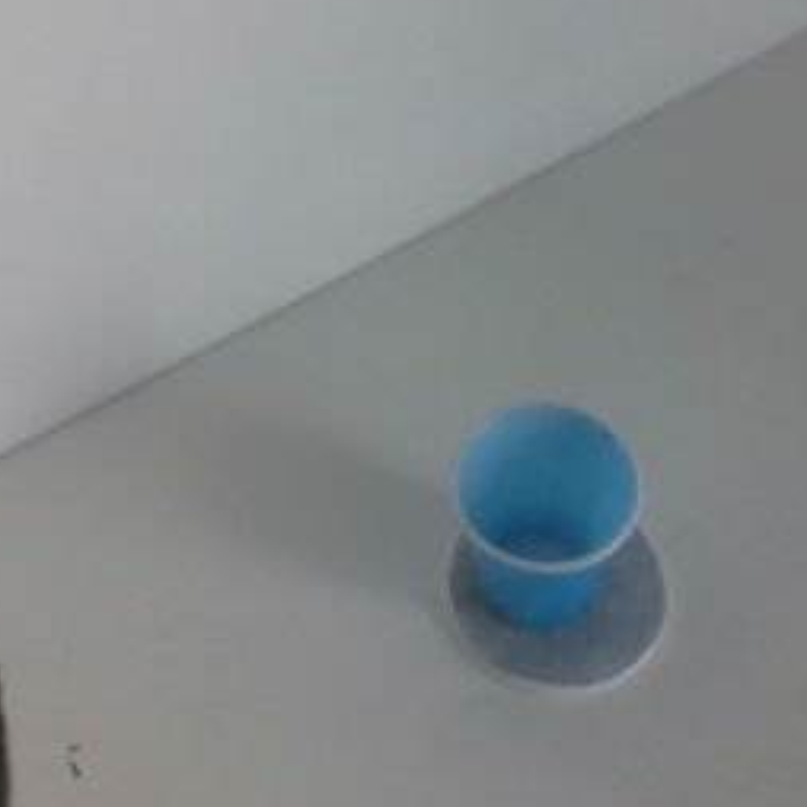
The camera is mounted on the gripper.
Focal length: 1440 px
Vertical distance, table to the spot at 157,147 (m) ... 0.142
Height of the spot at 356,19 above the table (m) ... 0.161
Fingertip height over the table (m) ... 0.430
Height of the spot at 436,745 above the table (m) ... 0.000
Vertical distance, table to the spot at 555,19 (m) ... 0.108
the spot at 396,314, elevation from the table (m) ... 0.000
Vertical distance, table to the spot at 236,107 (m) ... 0.144
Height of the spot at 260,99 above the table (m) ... 0.142
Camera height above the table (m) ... 0.542
